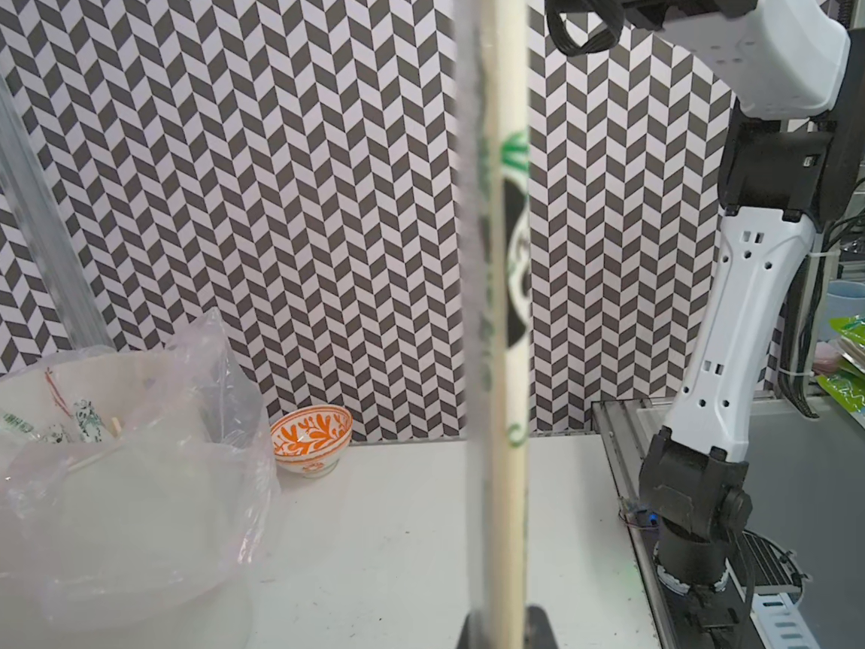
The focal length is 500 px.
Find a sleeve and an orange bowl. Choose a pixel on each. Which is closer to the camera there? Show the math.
Sleeve: at (498, 245), depth ≈ 5.7 cm
Orange bowl: at (312, 431), depth ≈ 68.3 cm
Depths: 5.7 < 68.3
Answer: sleeve
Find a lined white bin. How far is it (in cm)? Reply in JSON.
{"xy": [26, 517], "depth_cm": 28.0}
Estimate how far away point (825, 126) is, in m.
0.367
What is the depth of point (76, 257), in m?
0.660
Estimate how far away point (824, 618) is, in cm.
43.2
